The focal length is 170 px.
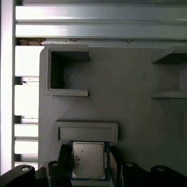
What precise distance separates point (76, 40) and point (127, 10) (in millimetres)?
59

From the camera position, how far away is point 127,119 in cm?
16.4

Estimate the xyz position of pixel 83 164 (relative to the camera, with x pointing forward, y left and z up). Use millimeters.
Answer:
(151, 10, -66)

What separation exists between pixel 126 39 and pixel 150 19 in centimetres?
3.1

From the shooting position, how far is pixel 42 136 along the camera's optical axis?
0.525 ft

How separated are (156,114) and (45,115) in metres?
0.107

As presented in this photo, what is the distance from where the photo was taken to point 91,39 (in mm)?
173

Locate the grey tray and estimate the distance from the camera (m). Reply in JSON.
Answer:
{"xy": [146, 130], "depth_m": 0.165}

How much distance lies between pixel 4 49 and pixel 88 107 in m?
0.104

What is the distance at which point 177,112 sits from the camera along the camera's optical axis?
166 millimetres

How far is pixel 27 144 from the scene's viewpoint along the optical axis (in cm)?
16.7

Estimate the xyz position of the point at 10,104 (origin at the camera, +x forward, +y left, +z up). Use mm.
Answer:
(166, 85, -12)

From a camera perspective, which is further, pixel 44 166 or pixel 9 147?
pixel 9 147

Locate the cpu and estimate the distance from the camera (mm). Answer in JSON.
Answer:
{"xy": [89, 161], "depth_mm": 152}

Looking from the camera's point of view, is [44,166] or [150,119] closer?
[44,166]

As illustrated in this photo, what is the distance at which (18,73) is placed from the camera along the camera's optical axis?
0.168 metres

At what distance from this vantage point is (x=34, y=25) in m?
0.169

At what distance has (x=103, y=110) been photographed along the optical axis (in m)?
0.163
